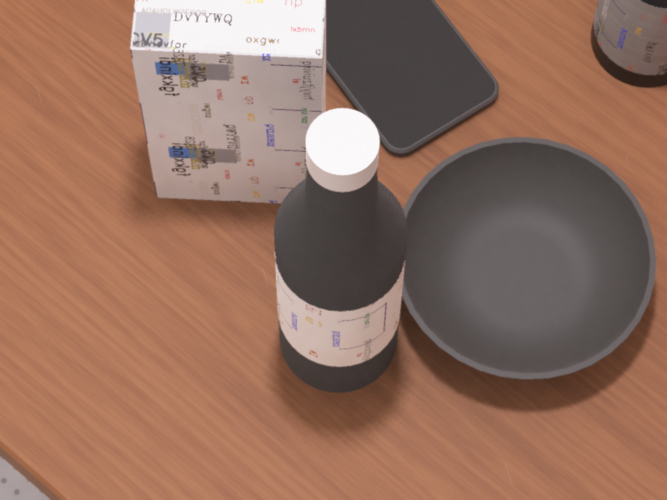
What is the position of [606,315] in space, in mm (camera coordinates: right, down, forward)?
(138, 33, 1062)

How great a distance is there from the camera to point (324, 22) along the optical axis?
967 millimetres

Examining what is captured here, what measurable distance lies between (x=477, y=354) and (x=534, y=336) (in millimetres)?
36

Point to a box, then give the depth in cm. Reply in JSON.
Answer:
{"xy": [228, 94], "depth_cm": 98.4}

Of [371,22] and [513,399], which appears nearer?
[513,399]

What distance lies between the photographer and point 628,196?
3.490 feet

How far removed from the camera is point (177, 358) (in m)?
1.066

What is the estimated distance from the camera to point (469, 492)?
3.410 feet

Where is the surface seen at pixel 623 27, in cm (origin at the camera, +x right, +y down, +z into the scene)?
(14.9, -11.5, 108.0)

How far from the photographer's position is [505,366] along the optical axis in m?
1.046

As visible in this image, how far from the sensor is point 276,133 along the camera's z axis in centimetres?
102.1

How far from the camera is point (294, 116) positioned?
3.287 feet

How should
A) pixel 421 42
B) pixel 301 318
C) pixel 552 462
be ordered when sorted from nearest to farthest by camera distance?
pixel 301 318 < pixel 552 462 < pixel 421 42

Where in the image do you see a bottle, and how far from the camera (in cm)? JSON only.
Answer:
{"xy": [339, 259], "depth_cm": 91.5}

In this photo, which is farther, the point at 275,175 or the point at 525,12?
the point at 525,12

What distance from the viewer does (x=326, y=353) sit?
100.7cm

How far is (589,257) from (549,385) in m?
0.072

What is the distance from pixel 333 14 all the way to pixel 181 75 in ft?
0.605

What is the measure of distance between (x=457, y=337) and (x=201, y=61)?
0.206 metres
